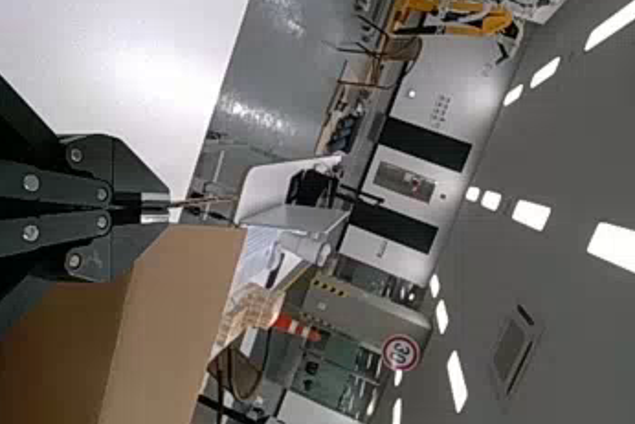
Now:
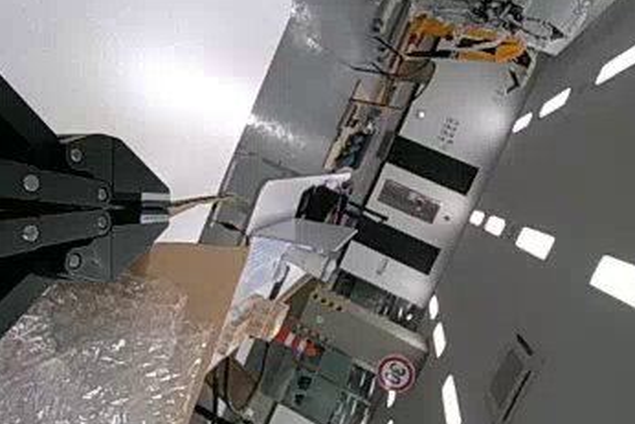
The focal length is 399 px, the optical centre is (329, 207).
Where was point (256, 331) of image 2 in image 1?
[253, 320]
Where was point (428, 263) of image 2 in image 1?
[427, 242]
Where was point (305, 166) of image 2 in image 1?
[296, 153]
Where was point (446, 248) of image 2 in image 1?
[444, 227]
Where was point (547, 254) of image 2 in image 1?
[544, 224]
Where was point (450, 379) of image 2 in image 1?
[454, 354]
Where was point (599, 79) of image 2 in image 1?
[588, 45]
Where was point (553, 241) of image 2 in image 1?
[549, 211]
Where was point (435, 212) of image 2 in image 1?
[431, 191]
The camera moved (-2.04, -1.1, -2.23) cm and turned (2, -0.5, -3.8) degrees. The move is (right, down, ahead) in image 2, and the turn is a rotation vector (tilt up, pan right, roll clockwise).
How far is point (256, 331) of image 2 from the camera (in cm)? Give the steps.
In image 1: (253, 320)
Lens distortion: small
Corrected for the turn = (253, 320) rotated by (-2, 0.5, 3.8) degrees = (248, 330)
Parallax in x = 248 - 256 = -8 px, too small to triangulate
Depth: about 127.7 cm
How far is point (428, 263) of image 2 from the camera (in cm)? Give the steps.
In image 1: (427, 242)
Lens distortion: small
Corrected for the turn = (427, 242) rotated by (-2, 0.5, 3.8) degrees = (428, 263)
Parallax in x = 428 - 428 = 0 px, too small to triangulate
Depth: about 1072.0 cm
